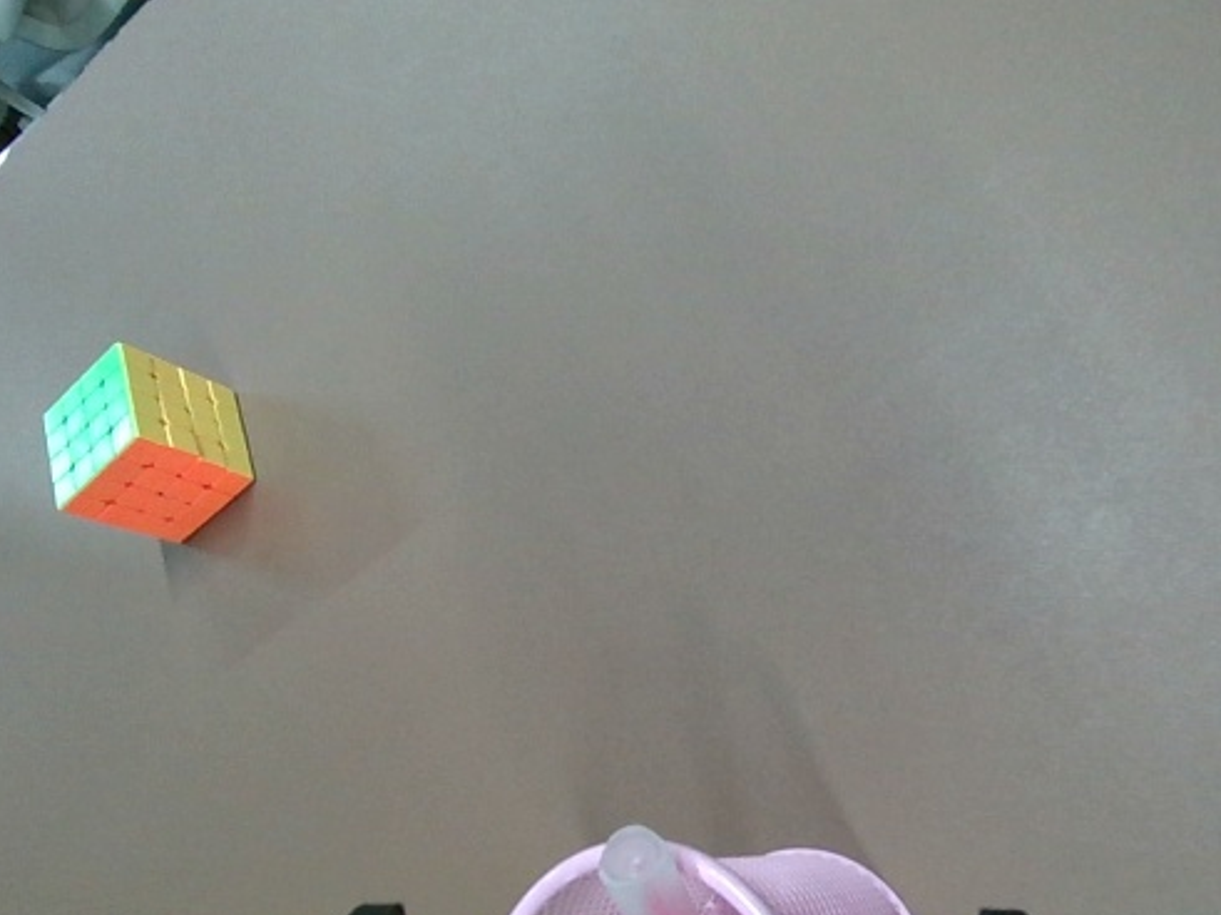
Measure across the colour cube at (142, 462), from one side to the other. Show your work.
Real size ≈ 8.4 cm
Opposite edges: (115, 528), (183, 365)
Apparent size = √((183 - 115)² + (528 - 365)²) = 177 px
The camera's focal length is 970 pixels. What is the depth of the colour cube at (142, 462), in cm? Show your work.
Depth = focal length · real size / apparent size = 970 · 8.4 / 177 = 46.0 cm
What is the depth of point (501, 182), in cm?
43.0
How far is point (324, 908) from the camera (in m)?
0.390
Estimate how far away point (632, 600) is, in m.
0.353
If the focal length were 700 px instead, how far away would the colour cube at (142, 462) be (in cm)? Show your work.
Depth = focal length · real size / apparent size = 700 · 8.4 / 177 = 33.2 cm
